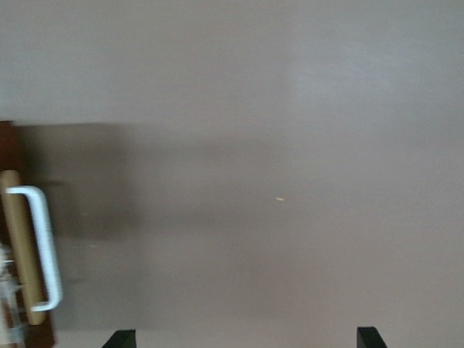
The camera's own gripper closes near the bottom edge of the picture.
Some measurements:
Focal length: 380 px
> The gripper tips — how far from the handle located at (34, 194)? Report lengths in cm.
41.3
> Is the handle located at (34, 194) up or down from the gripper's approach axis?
up
